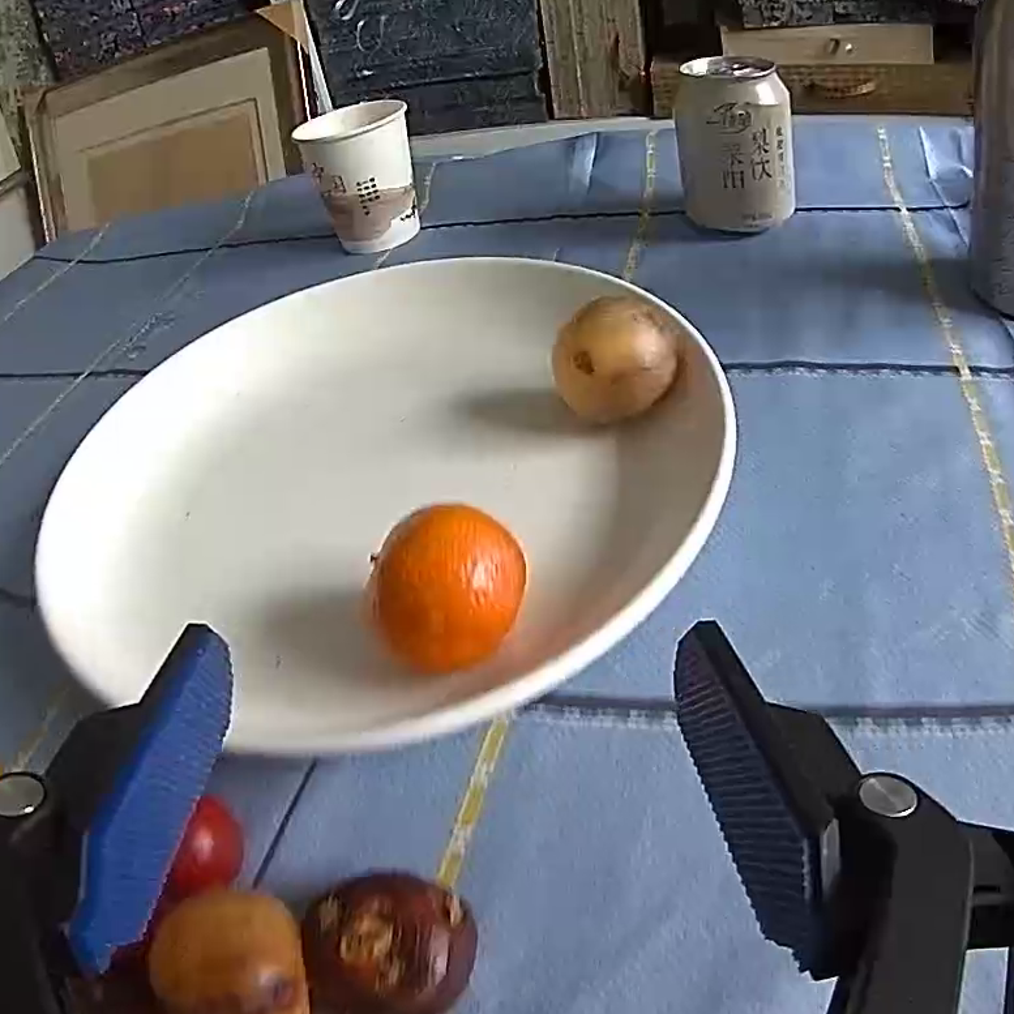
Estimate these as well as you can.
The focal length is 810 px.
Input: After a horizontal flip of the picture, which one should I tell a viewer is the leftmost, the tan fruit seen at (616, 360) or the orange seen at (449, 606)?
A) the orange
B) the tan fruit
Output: B
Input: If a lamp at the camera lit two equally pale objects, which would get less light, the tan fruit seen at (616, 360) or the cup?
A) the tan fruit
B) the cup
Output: B
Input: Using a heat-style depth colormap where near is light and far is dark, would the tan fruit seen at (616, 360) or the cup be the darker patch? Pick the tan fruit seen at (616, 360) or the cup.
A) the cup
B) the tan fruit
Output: A
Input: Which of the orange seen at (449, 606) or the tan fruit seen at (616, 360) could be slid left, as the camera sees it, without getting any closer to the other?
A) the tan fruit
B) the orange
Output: B
